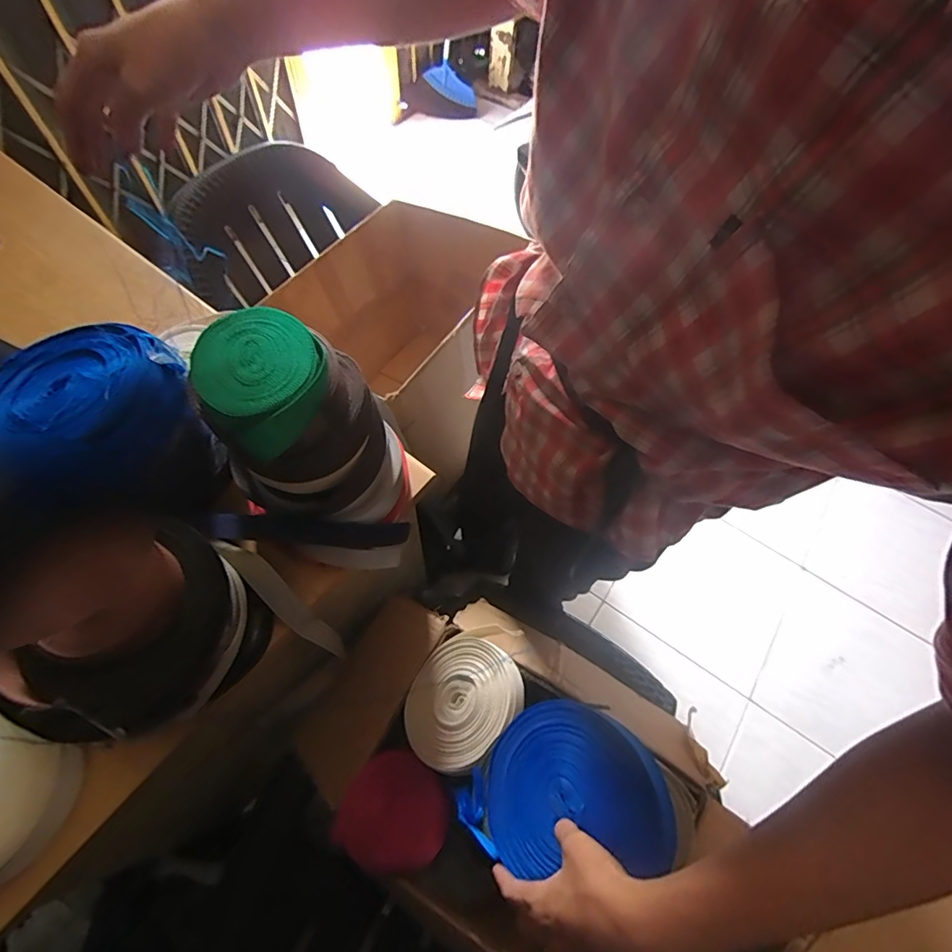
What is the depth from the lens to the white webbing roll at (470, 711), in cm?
60.9
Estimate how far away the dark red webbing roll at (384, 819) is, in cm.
58.0
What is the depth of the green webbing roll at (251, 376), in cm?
37.4
